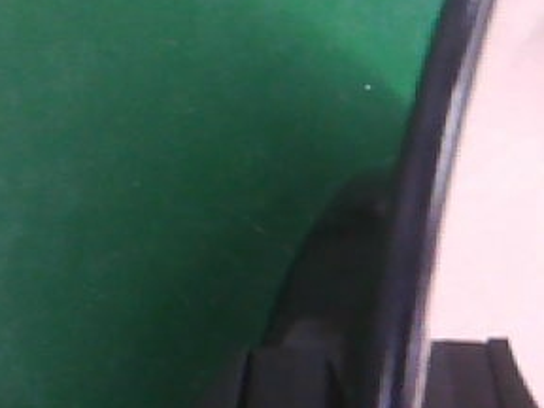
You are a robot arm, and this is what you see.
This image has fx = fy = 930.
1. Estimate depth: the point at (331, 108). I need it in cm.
29.2
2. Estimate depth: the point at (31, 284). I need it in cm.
23.1
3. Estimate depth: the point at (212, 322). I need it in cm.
24.9
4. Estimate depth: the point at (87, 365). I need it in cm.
23.0
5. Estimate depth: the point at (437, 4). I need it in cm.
32.8
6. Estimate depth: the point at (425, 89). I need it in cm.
10.7
